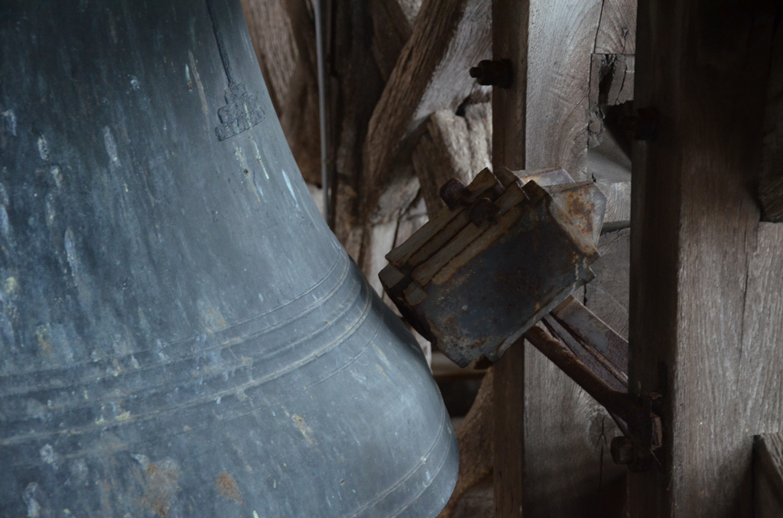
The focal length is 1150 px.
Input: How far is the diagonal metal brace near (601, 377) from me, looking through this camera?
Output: 1.970 m
